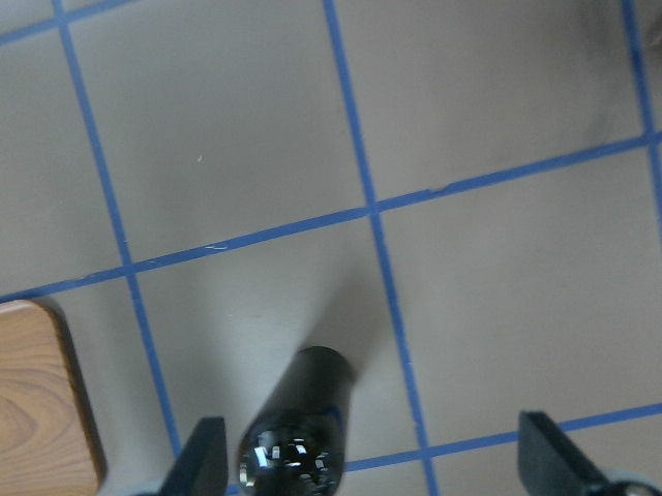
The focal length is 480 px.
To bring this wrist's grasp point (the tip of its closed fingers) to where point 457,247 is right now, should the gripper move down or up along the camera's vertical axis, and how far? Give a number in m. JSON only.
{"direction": "up", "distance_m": 0.058}

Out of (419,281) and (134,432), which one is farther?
(134,432)

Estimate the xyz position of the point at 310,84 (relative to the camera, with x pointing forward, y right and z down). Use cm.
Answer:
(43.2, -2.0, -14.7)

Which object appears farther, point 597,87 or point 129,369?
point 129,369

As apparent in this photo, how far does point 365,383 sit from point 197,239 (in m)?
0.212

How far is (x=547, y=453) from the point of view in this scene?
126 mm

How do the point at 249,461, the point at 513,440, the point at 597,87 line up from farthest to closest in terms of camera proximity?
the point at 513,440
the point at 597,87
the point at 249,461

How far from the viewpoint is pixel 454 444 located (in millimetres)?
457

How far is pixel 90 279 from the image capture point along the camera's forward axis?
47.2 centimetres

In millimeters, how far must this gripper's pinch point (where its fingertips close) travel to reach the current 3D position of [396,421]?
322

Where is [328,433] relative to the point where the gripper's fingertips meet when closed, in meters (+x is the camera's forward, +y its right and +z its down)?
(0.152, -0.015, 0.063)

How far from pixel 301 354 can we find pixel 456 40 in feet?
1.022

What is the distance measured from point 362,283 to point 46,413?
351mm

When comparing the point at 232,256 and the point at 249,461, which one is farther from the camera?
the point at 232,256

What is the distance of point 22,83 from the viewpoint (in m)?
0.456

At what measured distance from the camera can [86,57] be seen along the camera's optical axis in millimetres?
447

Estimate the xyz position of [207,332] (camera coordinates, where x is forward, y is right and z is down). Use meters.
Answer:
(0.468, -0.122, 0.082)

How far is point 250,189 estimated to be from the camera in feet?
1.470

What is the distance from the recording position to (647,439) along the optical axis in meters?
0.441

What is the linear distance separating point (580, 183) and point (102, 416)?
0.509 m

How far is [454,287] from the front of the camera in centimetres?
44.1

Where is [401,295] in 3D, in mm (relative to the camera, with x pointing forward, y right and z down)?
(446, 64, 44)

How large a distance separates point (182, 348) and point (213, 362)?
0.109 ft

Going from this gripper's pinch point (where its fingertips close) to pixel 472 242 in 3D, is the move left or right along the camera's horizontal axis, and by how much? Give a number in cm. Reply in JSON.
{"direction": "right", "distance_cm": 11.4}

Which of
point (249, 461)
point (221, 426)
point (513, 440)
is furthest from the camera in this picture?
point (513, 440)

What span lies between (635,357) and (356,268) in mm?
265

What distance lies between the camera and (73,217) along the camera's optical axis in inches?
18.37
